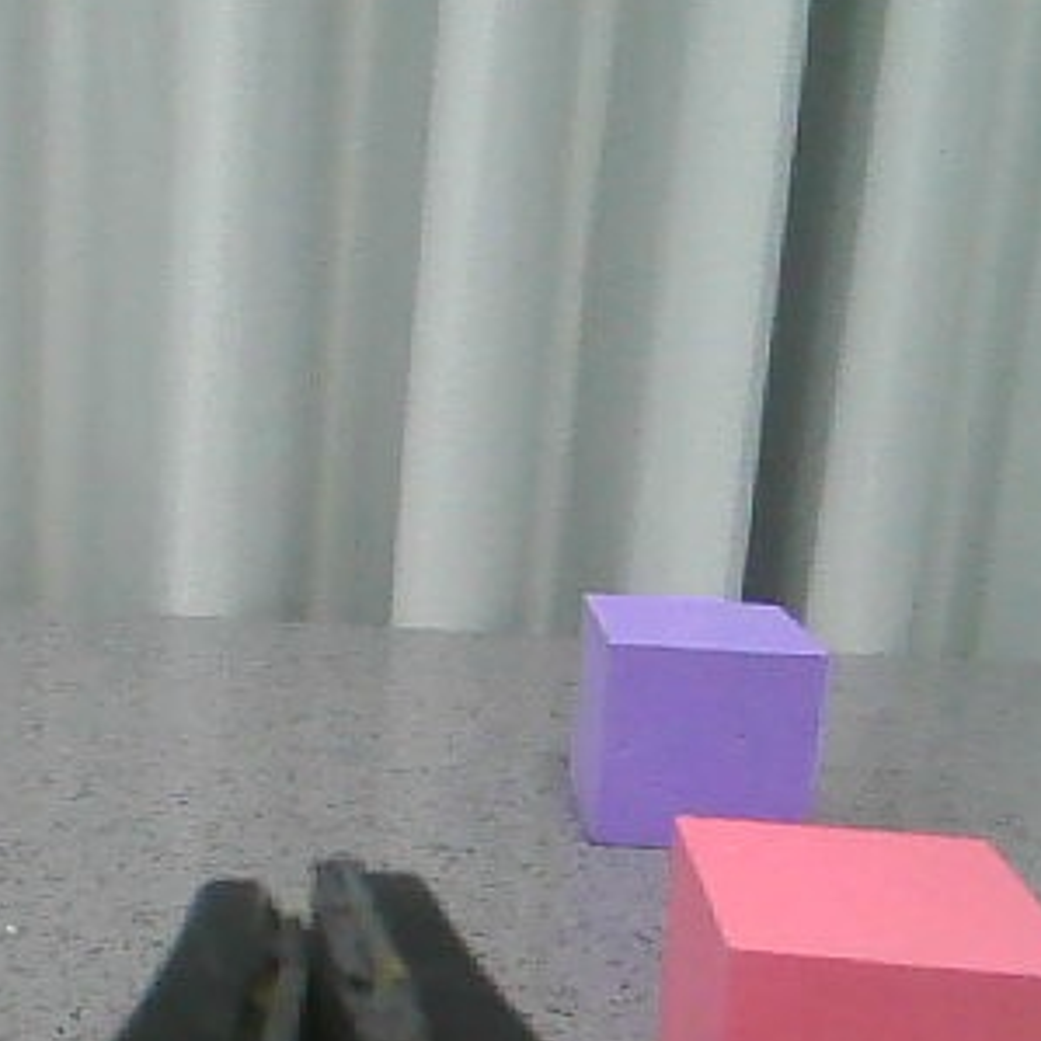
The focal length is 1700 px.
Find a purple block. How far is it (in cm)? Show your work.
Position in the image: (698, 687)
Edge pixels: (578, 715), (821, 733)
Apparent size = sqrt((821 - 578)^2 + (733 - 715)^2) = 244 px
Real size: about 6.8 cm
Depth = focal length * real size / apparent size = 1700 * 6.8 / 244 = 47.4 cm
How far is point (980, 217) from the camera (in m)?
0.692
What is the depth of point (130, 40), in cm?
69.1
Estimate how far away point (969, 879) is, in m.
0.317
